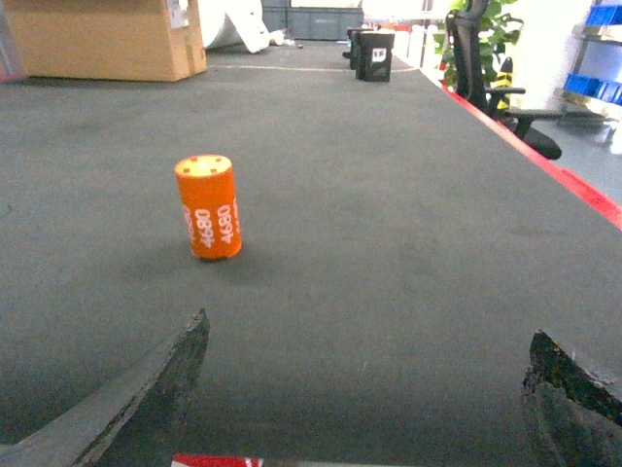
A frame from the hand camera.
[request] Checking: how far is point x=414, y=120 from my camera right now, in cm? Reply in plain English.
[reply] The camera sees point x=414, y=120 at a depth of 80.2 cm.
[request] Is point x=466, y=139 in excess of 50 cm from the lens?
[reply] yes
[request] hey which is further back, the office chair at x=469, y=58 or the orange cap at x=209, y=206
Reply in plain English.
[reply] As for the office chair at x=469, y=58 and the orange cap at x=209, y=206, the farther away is the office chair.
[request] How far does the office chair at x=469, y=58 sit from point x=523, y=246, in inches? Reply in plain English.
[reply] The distance separating point x=523, y=246 and the office chair at x=469, y=58 is roughly 66.3 in.
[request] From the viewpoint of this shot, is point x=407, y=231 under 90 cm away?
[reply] yes
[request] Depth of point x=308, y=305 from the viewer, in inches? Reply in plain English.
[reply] In camera coordinates, point x=308, y=305 has a depth of 11.6 in.
